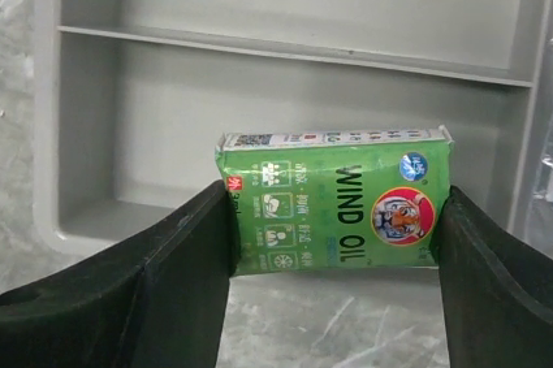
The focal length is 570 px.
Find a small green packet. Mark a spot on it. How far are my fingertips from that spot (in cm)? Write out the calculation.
Where the fingertips would meet: pixel (337, 195), depth ≈ 14.9 cm
Small green packet: pixel (338, 193), depth ≈ 13.5 cm
Ahead = object depth − fingertip depth = 13.5 − 14.9 = -1.4 cm
Right of the fingertips ≈ 0.1 cm
Down from the fingertips ≈ -0.2 cm
Distance = √(ahead² + right² + down²) = √((-1.4)² + 0.1² + (-0.2)²) = 1.4 cm
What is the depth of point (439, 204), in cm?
13.6
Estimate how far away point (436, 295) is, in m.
0.210
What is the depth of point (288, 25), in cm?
19.4
